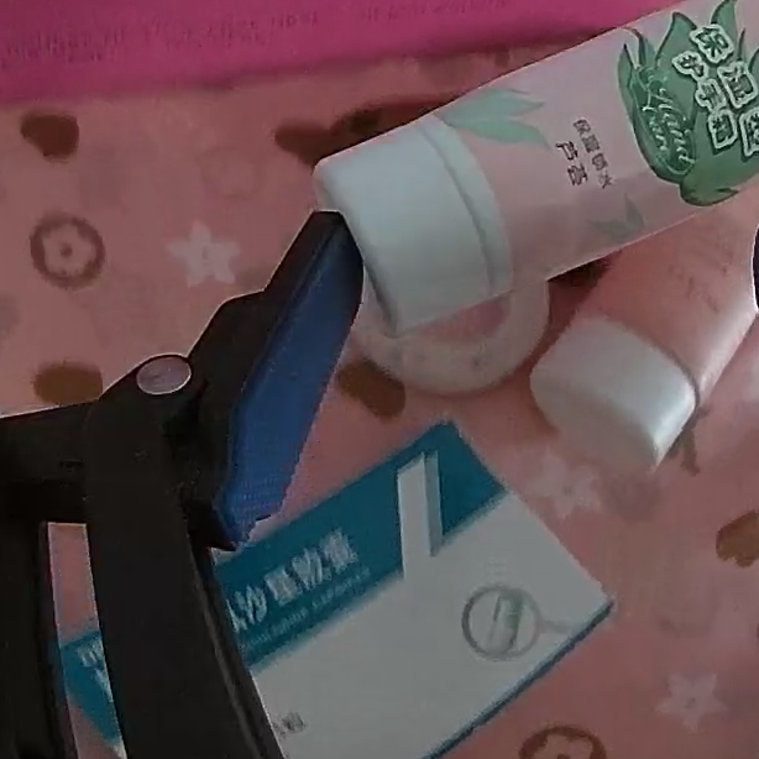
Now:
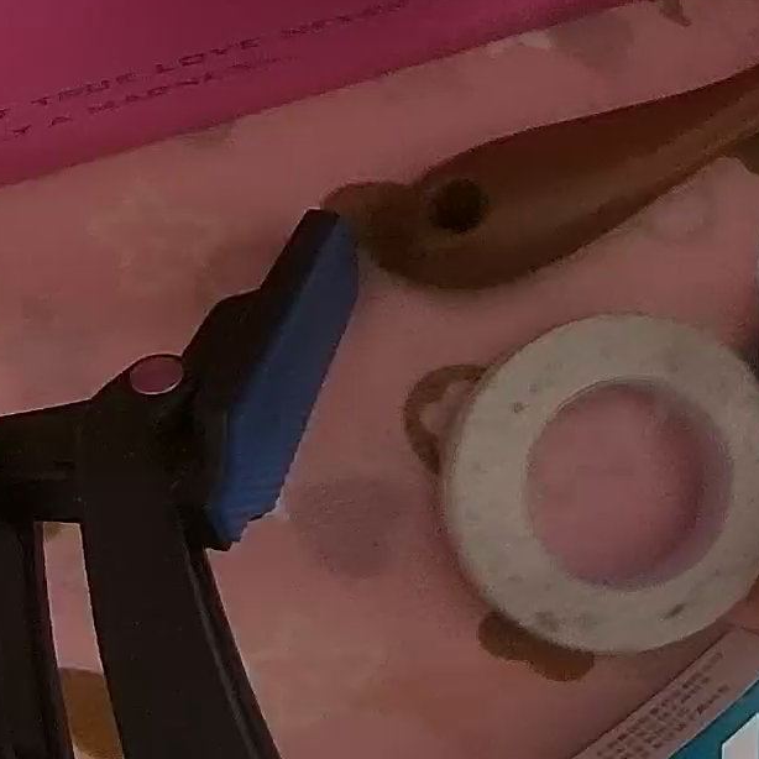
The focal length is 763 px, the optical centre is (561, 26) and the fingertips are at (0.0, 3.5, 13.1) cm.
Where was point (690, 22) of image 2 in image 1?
[511, 68]
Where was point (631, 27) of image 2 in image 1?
[471, 67]
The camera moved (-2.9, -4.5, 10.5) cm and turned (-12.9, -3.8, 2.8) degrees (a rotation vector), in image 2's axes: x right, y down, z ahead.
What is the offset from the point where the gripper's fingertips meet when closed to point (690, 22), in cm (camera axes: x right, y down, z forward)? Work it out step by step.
Same point in image 1: (511, 68)
Lens distortion: small
Corrected for the turn = (511, 68) rotated by (12.9, 3.8, -2.8) degrees = (559, -104)
Shift in x = 559 − 690 = -131 px
Pixels from centre = 559 − 561 = -2 px
Depth = (focal length × move right − pixels from centre × move ahead) / shift = (763 × (-2.9) − (-2) × 10.5) / (-131) = (-2212.7 − (-21)) / (-131) = -2191.7 / (-131) = 16.7 cm
Right of the camera = (x − centre x) × depth / focal length = (690 − 561) × 16.7 / 763 = 2.8 cm
Down from the camera = (y − centre y) × depth / focal length = (22 − 26) × 16.7 / 763 = -0.1 cm
From the fingertips = (right, down, depth) − fingertips = (2.8, -0.1, 16.7) − (0.0, 3.5, 13.1) = (2.8, -3.6, 3.6) cm
Is that point where the fingertips would close? no
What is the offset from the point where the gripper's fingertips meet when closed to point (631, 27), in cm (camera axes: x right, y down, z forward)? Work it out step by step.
Same point in image 1: (471, 67)
Lens distortion: small
Corrected for the turn = (471, 67) rotated by (12.9, 3.8, -2.8) degrees = (519, -103)
Shift in y = -103 − 27 = -130 px
Pixels from centre = -103 − 26 = -129 px
Depth = (focal length × move down − pixels from centre × move ahead) / shift = (763 × (-4.5) − (-129) × 10.5) / (-130) = (-3433.5 − (-1354.5)) / (-130) = -2079 / (-130) = 16.0 cm
Right of the camera = (x − centre x) × depth / focal length = (631 − 561) × 16.0 / 763 = 1.5 cm
Down from the camera = (y − centre y) × depth / focal length = (27 − 26) × 16.0 / 763 = 0.0 cm
From the fingertips = (right, down, depth) − fingertips = (1.5, 0.0, 16.0) − (0.0, 3.5, 13.1) = (1.5, -3.5, 2.9) cm
Is that point where the fingertips would close? no
